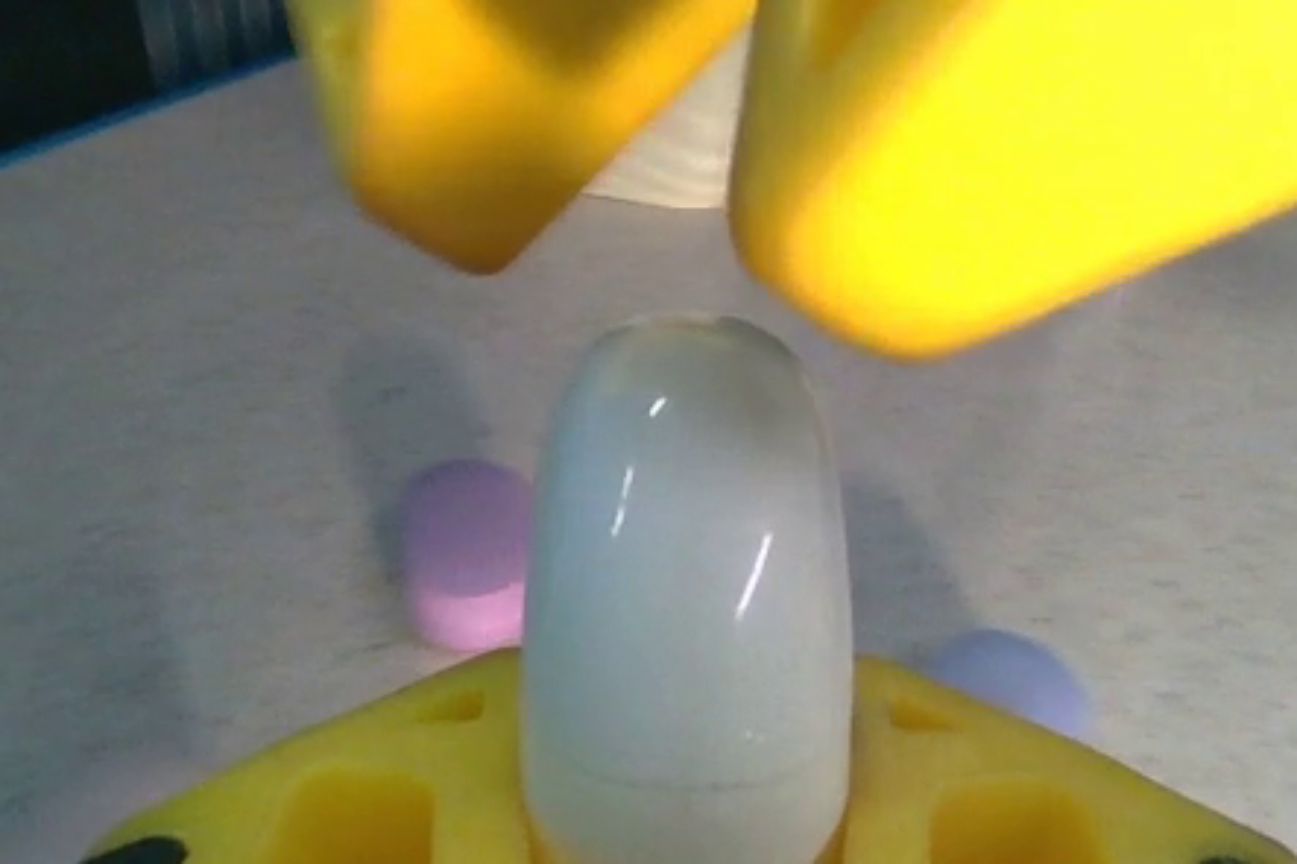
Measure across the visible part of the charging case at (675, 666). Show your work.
True size ≈ 1.9 cm
Endpoints: (522, 666), (850, 666)
Size in pixels = 850 − 522 = 328 px
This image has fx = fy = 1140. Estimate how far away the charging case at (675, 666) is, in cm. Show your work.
Distance from the camera = focal length × true size ÷ size in pixels = 1140 × 1.9 ÷ 328 = 6.6 cm
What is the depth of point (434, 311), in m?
0.47
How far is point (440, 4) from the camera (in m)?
0.09
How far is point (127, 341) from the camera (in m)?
0.44
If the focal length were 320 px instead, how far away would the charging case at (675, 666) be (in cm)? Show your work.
Distance from the camera = focal length × true size ÷ size in pixels = 320 × 1.9 ÷ 328 = 1.9 cm
